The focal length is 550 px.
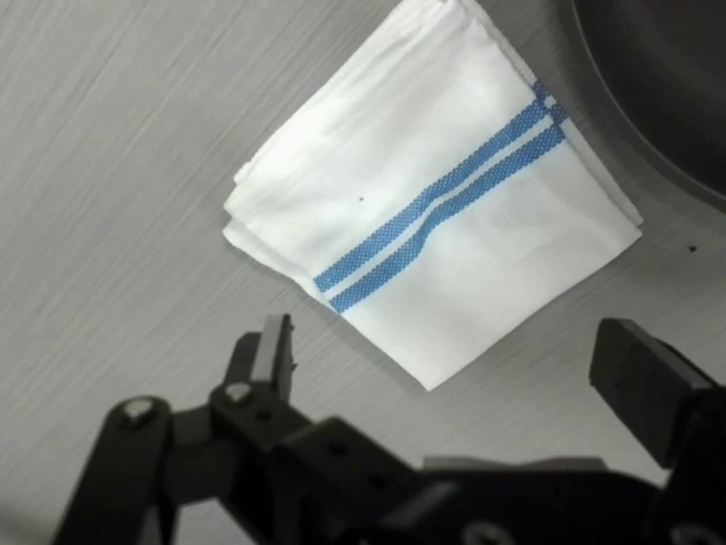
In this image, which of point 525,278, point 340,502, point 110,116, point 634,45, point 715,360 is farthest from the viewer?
point 715,360

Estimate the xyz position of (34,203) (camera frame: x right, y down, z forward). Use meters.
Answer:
(-0.173, -0.036, 0.285)

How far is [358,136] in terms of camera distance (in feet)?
0.871

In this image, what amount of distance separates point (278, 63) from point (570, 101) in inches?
5.41

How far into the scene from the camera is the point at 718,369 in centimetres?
34.7

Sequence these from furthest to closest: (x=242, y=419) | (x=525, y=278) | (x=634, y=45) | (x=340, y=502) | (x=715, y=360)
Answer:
(x=715, y=360) > (x=525, y=278) > (x=634, y=45) > (x=242, y=419) > (x=340, y=502)

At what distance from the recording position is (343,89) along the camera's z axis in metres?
0.253

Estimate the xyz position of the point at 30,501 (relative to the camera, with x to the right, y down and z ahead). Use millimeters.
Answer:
(-254, 175, 412)

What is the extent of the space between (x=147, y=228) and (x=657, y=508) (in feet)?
0.890

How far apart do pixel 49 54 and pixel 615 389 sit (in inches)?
10.55

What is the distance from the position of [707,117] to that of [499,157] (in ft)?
0.301

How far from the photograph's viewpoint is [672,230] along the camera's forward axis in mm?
299

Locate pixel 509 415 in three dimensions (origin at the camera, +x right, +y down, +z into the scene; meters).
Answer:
(0.095, 0.093, 0.366)

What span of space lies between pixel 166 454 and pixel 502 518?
0.058m

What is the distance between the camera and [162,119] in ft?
0.870

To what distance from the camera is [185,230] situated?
0.967ft

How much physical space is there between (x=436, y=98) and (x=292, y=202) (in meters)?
0.083

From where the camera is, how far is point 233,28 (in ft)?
0.806

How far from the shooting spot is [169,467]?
0.333ft

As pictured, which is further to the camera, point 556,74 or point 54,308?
point 54,308

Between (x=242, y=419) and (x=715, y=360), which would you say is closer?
(x=242, y=419)

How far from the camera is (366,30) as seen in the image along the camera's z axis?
0.248 meters

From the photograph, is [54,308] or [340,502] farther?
[54,308]
